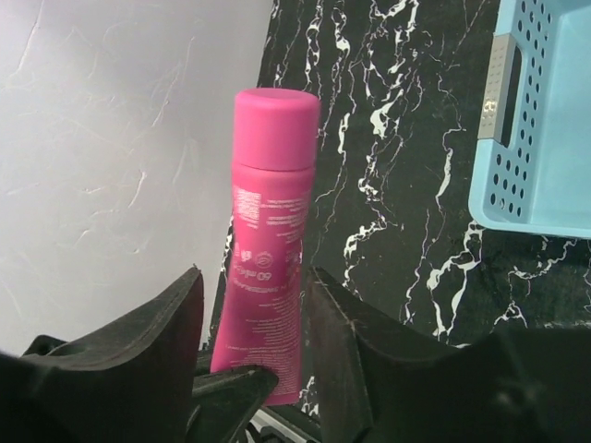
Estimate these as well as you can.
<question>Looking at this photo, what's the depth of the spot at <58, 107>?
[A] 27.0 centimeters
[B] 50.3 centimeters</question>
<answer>[B] 50.3 centimeters</answer>
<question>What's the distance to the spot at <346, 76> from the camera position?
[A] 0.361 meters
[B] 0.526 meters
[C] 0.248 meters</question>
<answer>[B] 0.526 meters</answer>
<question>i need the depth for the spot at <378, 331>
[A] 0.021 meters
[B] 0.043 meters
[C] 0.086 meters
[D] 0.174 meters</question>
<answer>[C] 0.086 meters</answer>
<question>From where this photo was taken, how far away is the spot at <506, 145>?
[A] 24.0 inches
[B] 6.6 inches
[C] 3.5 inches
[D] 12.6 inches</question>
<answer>[D] 12.6 inches</answer>
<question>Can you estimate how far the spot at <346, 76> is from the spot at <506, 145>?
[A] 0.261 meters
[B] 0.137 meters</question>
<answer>[A] 0.261 meters</answer>
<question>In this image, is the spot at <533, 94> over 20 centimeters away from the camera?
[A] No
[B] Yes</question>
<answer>[B] Yes</answer>
